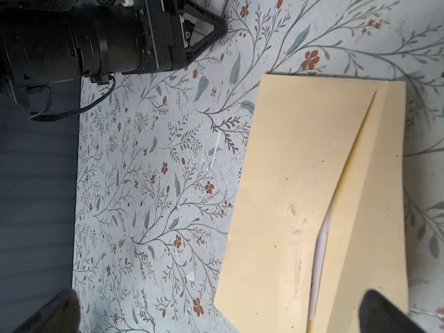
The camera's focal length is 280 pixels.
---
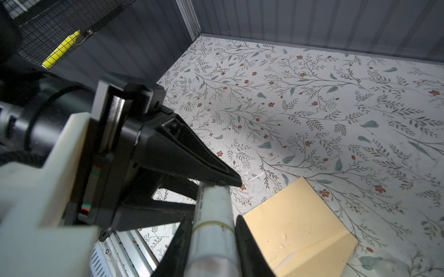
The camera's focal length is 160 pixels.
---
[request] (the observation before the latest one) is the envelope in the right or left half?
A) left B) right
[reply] B)
